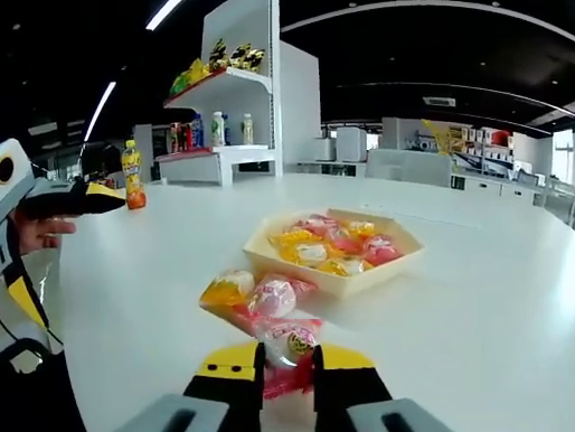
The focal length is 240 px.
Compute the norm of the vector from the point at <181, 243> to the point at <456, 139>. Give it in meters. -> About 7.548 m, straight-line.
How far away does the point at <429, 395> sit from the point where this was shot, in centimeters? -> Maybe 9.1 cm.
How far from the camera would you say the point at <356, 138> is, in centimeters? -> I'd estimate 238.9 cm.
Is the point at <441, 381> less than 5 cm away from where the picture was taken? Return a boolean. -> False
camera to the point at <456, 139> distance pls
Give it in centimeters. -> It's roughly 534.8 cm from the lens.
